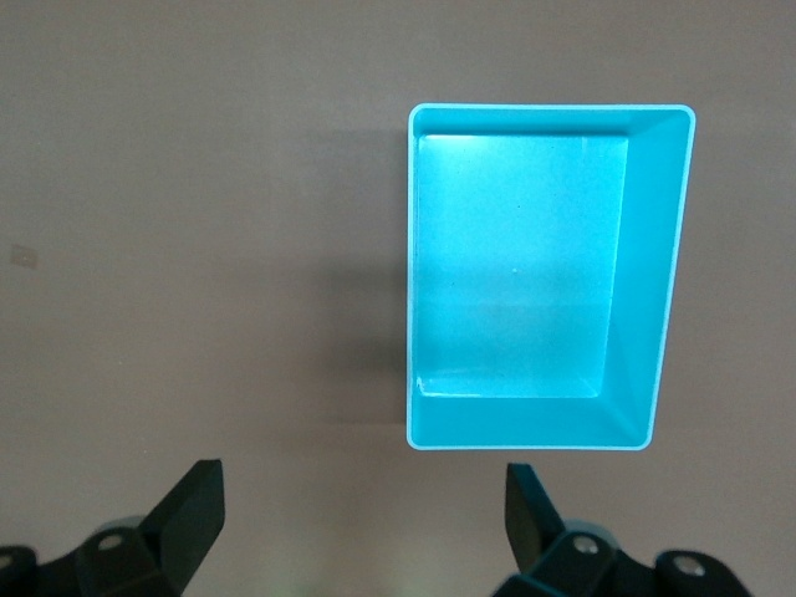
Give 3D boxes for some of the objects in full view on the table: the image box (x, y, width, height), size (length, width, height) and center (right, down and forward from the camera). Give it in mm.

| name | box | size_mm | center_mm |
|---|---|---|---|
| blue plastic bin | [407, 104, 288, 345] | [318, 239, 93] | [131, -20, 482] |

